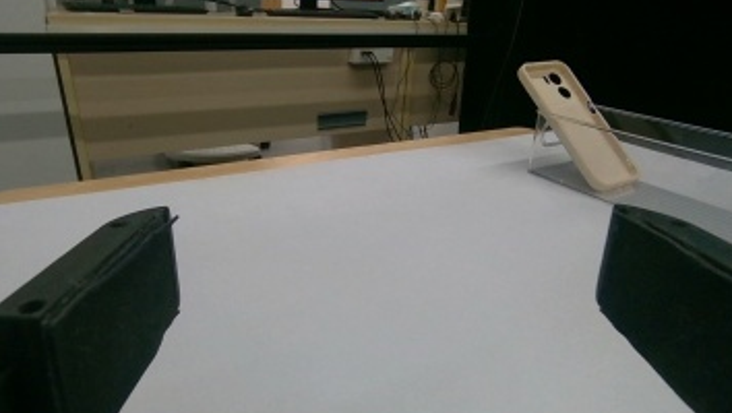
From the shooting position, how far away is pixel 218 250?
332 mm

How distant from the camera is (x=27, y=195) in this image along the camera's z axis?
43.9 centimetres

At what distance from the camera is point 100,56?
47.69 inches

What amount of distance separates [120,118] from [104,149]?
111 mm

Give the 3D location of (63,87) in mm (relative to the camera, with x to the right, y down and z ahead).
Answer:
(-846, -332, 1187)

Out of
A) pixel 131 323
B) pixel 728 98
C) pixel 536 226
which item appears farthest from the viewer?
pixel 728 98

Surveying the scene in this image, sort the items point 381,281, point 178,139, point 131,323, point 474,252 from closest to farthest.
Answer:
point 131,323
point 381,281
point 474,252
point 178,139

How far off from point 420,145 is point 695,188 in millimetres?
328

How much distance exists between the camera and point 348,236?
36.6 cm

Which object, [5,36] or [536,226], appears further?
[5,36]

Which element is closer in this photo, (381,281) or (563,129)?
(381,281)

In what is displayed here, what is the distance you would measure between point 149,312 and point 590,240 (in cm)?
37.9

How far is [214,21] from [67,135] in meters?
0.541

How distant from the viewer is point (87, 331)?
60mm

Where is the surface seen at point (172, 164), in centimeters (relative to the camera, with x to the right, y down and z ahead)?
(-92.2, -20.2, 207.5)

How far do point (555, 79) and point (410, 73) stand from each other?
1.191 metres

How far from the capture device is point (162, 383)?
0.705 feet

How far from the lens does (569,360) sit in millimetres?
251

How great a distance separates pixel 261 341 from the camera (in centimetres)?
24.7

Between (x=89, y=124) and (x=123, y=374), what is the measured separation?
1462mm

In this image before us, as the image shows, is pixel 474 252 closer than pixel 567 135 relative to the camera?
Yes

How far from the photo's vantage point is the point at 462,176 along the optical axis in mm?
512

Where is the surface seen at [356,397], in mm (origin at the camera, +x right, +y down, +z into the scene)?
(-5, 92, 217)
